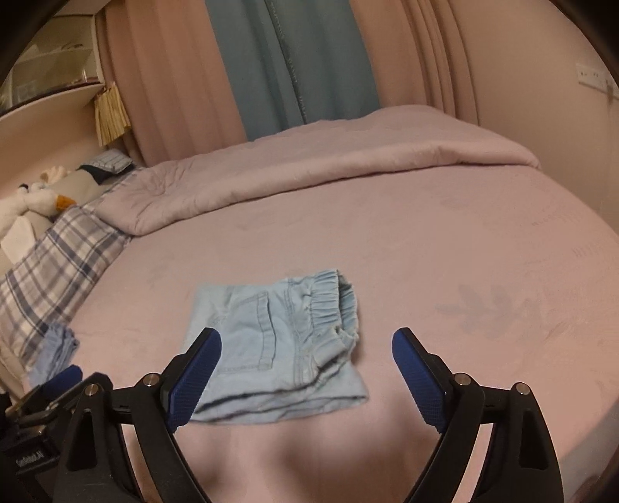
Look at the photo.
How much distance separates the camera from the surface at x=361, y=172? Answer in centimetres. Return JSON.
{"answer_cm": 56.9}
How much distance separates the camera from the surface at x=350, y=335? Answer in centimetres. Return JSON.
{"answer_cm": 21.8}
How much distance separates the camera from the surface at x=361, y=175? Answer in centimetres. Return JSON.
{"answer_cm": 59.3}
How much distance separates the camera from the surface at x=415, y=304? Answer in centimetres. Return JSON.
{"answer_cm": 25.9}
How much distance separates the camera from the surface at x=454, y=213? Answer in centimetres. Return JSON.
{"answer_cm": 37.3}
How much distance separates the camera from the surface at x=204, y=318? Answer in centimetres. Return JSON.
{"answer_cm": 29.4}
